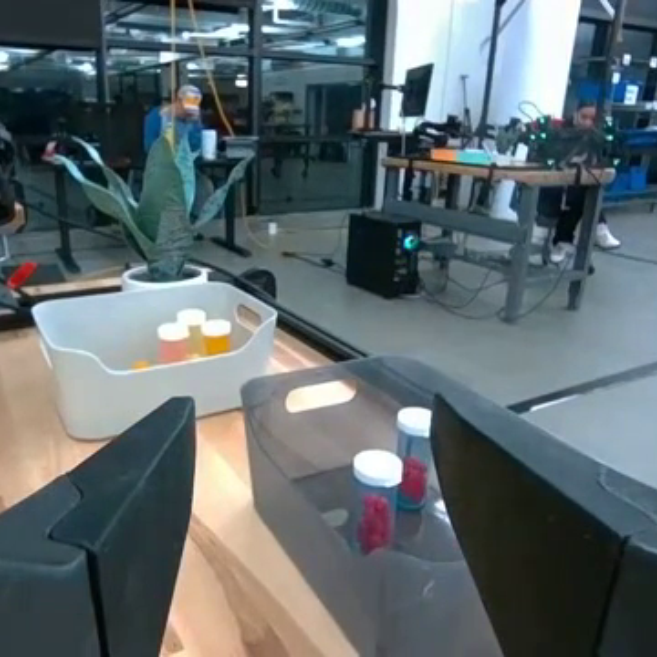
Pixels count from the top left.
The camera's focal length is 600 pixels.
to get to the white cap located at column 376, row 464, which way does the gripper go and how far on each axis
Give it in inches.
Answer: 1.8 in to the right; 4.9 in down; 6.9 in forward
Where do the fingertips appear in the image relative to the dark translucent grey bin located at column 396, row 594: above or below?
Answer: above
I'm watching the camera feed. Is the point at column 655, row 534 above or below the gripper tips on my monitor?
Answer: below
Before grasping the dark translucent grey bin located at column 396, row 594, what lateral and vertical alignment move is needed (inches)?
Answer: 1.7 in to the right; 5.3 in down
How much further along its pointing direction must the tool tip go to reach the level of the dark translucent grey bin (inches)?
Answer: 3.8 in
